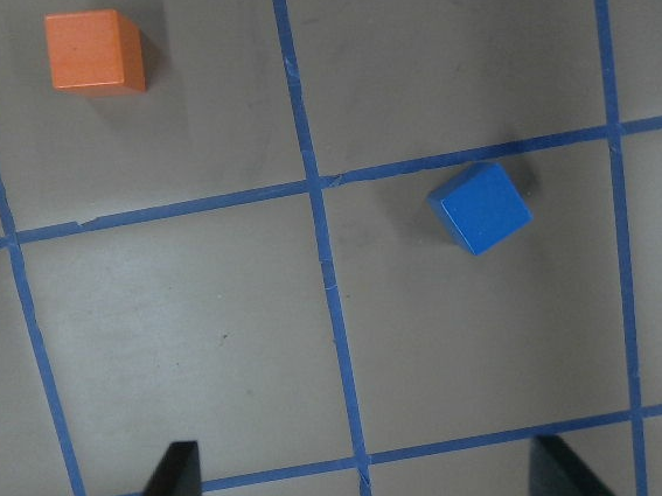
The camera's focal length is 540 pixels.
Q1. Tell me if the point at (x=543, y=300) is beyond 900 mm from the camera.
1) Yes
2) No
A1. 2

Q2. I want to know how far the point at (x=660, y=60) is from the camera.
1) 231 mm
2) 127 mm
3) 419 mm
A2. 3

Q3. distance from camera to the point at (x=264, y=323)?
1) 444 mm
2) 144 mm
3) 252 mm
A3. 1

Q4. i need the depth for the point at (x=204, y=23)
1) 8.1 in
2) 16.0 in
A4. 2

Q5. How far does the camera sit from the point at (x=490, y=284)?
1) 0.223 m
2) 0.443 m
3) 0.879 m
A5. 2

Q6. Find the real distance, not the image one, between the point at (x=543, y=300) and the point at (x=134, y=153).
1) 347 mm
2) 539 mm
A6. 1

